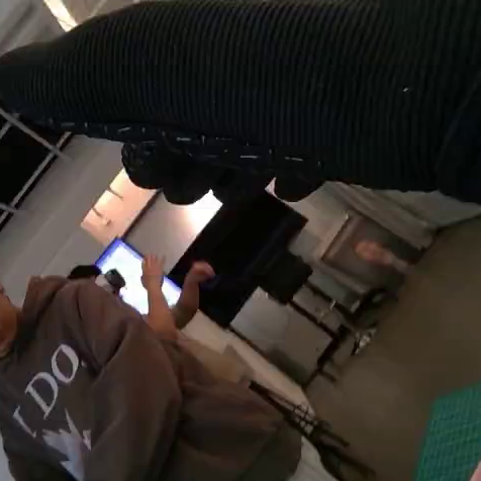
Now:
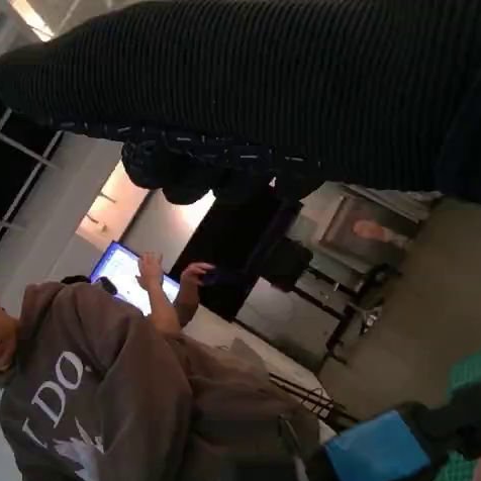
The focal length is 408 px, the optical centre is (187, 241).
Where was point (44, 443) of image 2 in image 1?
[34, 432]
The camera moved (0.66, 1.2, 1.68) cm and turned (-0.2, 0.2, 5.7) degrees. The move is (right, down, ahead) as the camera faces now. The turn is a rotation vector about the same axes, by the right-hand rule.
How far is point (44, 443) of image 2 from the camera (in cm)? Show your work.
Same point in image 1: (34, 432)
Lens distortion: small
With the camera's turn undone = (34, 432) rotated by (0.2, -0.2, -5.7) degrees = (52, 445)
Disparity in x = 52 - 44 = 8 px, too small to triangulate
Depth ≈ 70.0 cm
